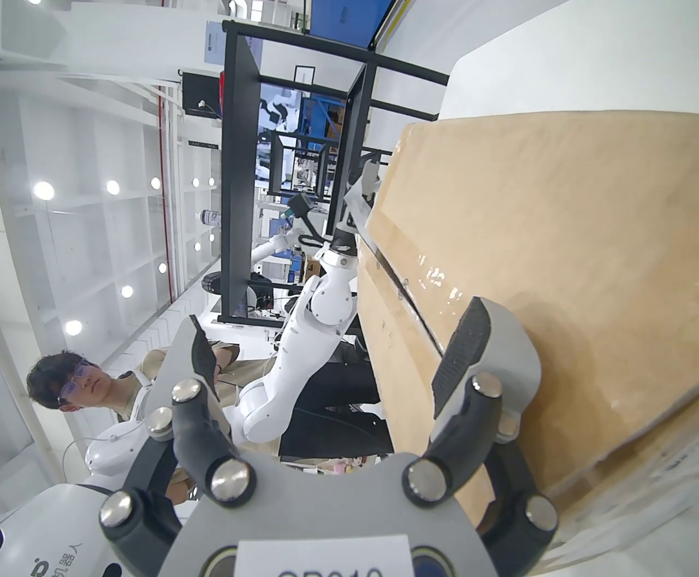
Q1. Depth-wise, the point at x=338, y=386 or the point at x=408, y=316: which comes first? Format: JSON
A1. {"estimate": "point at x=408, y=316"}

Q2. What's the distance to the point at x=560, y=212 from the camera position? Measure in cm. No need to be exact. Format: JSON
A2. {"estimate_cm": 10}

Q3. i need the depth for the point at x=592, y=46
Measure in cm. No need to be exact. Format: JSON
A3. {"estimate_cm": 23}

Q4. Guess how far the point at x=522, y=184 is from the lens. Measure in cm. No need to be exact. Format: JSON
A4. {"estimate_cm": 13}

Q5. Which is closer: the point at x=348, y=420, the point at x=526, y=200? Format: JSON
A5. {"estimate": "point at x=526, y=200"}

Q6. What is the true 3D distance from the point at x=408, y=316 to the point at x=560, y=212? Measure in cm. No need to be exact. Format: JSON
A6. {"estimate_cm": 13}

